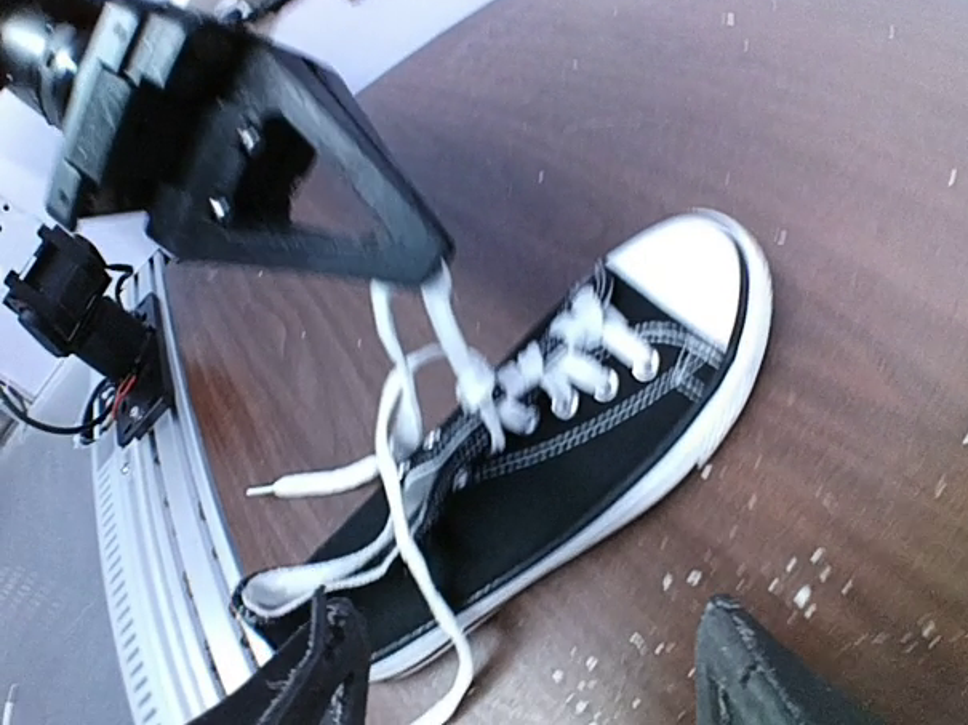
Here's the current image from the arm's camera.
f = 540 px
Which sideways move, left or right, gets the gripper away from the shoe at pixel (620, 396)?
A. left
B. right
A
Straight-line distance from the fingertips of the gripper to the white toe cap at pixel (680, 261): at most 10 cm?
A. No
B. Yes
A
In this photo, which way must the white toe cap at pixel (680, 261) travel vertically to reach the shoe: up or down?
A. up
B. down
B
